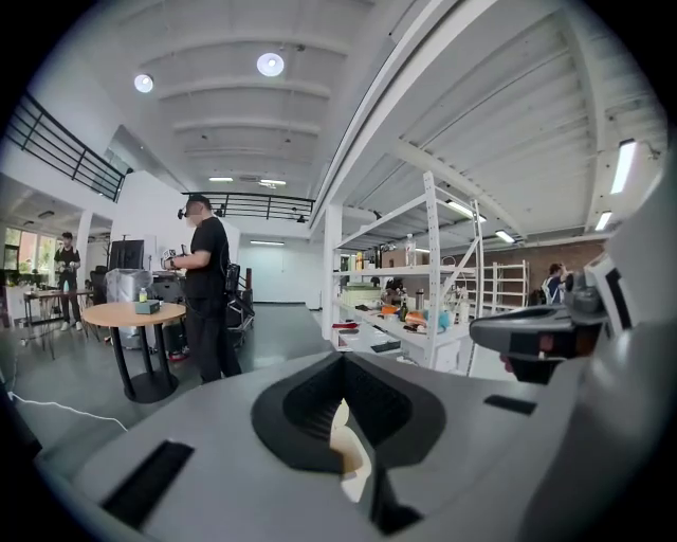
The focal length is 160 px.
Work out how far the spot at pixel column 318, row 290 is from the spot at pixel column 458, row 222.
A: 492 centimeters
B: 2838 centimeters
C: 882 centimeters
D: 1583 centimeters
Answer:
A: 492 centimeters
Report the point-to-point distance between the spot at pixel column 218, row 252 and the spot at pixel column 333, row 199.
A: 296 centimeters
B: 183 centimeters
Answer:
B: 183 centimeters
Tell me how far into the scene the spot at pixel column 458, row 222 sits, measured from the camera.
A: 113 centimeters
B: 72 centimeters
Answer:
A: 113 centimeters
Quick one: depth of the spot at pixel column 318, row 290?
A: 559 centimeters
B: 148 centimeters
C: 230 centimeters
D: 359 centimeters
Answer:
A: 559 centimeters
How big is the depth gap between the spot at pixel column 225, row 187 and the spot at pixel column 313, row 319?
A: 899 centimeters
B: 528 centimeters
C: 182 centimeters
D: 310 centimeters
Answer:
C: 182 centimeters
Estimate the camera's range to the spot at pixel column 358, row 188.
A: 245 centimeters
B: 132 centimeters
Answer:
A: 245 centimeters
